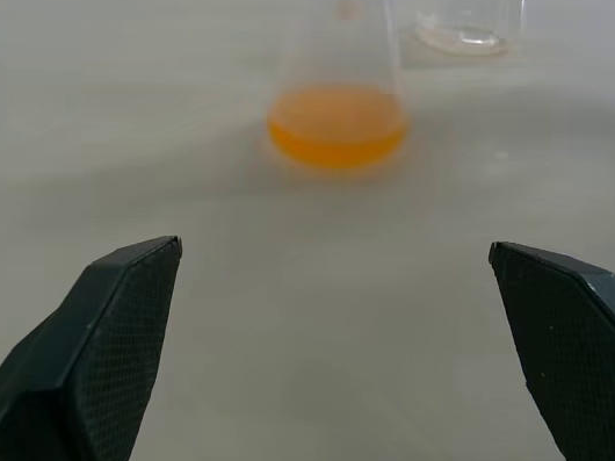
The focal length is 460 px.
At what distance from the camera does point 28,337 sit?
0.201 feet

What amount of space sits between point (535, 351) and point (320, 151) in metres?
0.171

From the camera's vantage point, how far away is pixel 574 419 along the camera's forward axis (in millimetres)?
72

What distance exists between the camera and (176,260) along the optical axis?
0.101 meters

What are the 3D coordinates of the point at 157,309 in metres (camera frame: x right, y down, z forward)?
(-0.028, 0.015, 0.086)

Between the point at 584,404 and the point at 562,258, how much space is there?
2.8 centimetres

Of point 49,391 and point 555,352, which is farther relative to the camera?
point 555,352

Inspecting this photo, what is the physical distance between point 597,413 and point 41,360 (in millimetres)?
77

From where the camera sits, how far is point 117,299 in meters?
0.068

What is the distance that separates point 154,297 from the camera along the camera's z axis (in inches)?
3.33

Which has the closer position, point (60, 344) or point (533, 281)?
point (60, 344)

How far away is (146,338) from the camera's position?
0.261 feet

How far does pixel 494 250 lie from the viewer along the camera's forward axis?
103 mm

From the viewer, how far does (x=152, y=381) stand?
8.3 centimetres

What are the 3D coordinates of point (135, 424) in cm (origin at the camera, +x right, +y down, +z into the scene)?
(-2.8, 3.1, 7.4)
